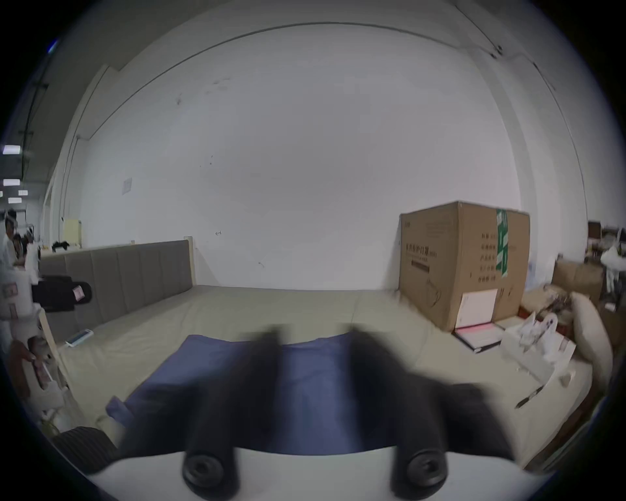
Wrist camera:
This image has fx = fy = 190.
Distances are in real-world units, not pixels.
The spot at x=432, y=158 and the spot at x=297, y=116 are 1019 millimetres apart.
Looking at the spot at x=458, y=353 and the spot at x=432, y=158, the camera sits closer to the spot at x=458, y=353.
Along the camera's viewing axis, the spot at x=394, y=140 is 1066 millimetres out.
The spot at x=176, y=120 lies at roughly 1171 millimetres from the camera.
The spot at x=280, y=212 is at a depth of 1187 millimetres.
